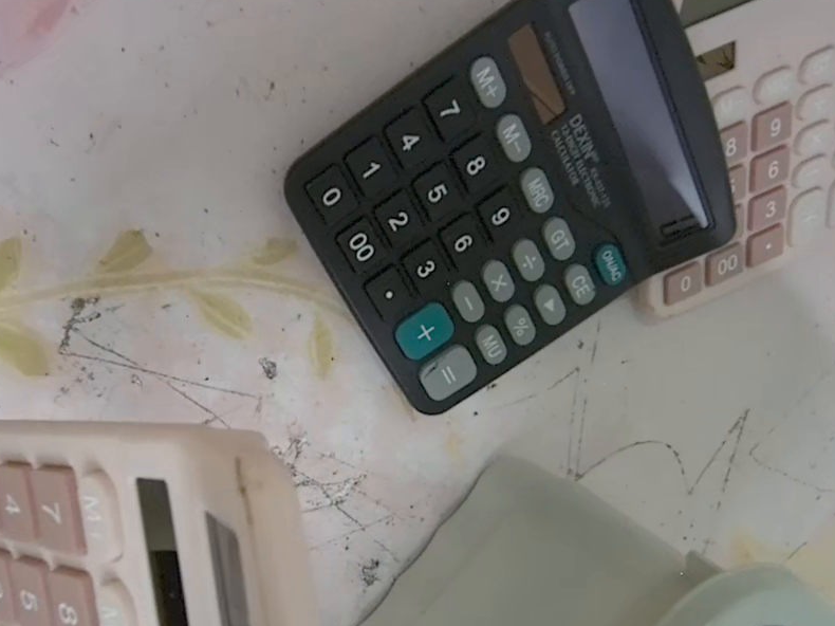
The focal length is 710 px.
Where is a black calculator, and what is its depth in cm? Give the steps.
Position in the image: (525, 181)
Edges: (449, 48), (604, 306)
Size in the image = √((604 − 449)² + (306 − 48)²) = 301 px
True size ≈ 11.8 cm
Distance from the camera = focal length × true size ÷ size in the image = 710 × 11.8 ÷ 301 = 27.8 cm
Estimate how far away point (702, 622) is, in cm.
19.3
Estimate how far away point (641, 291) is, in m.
0.321
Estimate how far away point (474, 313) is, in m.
0.290
